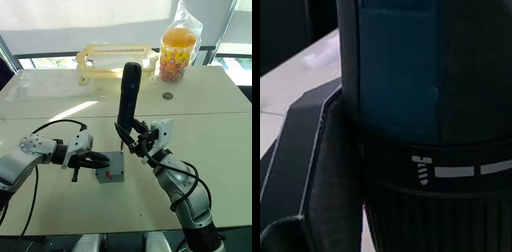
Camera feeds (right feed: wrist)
[INFO] sensor-to-pixel column 346, row 50 distance: 79 mm.
[INFO] pixel column 420, row 89 z distance from camera: 73 mm.
[INFO] pixel column 487, row 37 observed depth: 69 mm.
